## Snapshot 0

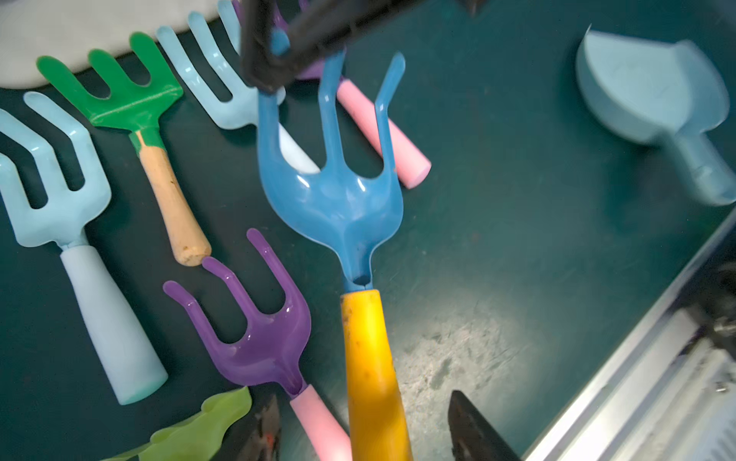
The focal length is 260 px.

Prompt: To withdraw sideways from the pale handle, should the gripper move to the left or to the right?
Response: right

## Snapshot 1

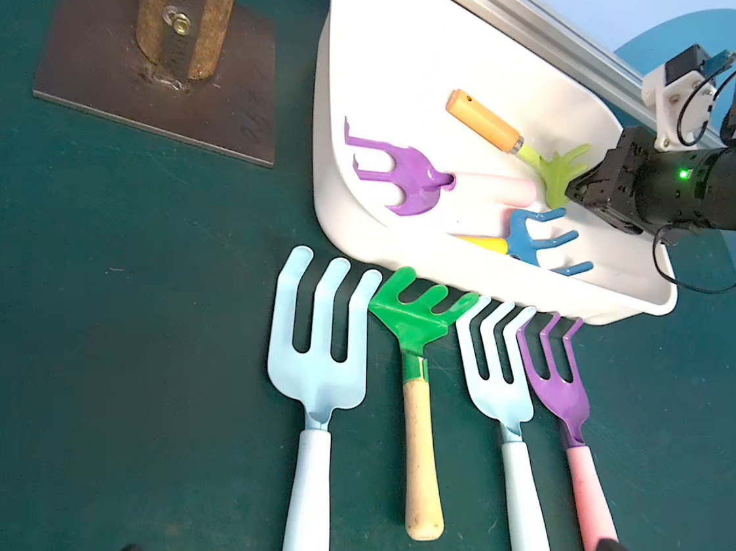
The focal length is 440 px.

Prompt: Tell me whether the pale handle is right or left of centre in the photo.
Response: right

